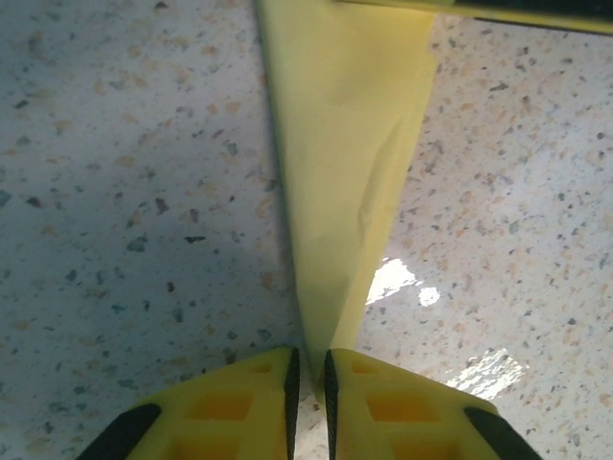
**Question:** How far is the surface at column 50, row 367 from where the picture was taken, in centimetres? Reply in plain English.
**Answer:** It's roughly 8.0 cm from the lens.

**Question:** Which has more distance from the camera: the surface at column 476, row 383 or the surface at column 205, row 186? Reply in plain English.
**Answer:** The farther one is the surface at column 476, row 383.

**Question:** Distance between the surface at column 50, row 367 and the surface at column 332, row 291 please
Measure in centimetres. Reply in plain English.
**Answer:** I get 6.5 cm.

